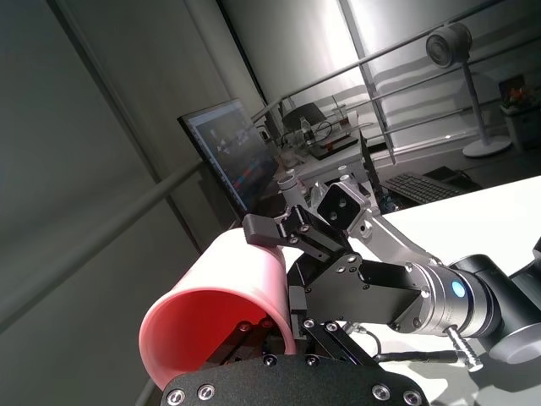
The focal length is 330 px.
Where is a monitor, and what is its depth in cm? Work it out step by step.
Location: (232, 152)
Opposite edges: (205, 108), (264, 191)
Size in the image = √((264 − 205)² + (191 − 108)²) = 102 px
Actual size ≈ 37.2 cm
Distance from the camera = focal length × actual size ÷ size in the image = 330 × 37.2 ÷ 102 = 120.4 cm
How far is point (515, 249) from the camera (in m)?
0.473
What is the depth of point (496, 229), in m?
0.528
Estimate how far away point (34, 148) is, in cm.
91.9
